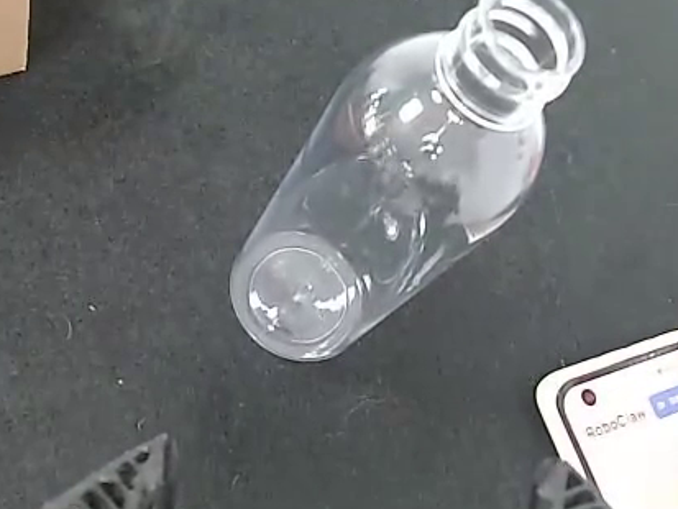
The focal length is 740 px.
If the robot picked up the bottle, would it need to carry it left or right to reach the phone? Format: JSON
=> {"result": "right"}
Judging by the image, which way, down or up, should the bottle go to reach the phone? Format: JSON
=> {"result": "down"}
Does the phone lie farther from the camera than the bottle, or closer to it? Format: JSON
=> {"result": "farther"}
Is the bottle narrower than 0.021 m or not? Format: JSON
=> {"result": false}
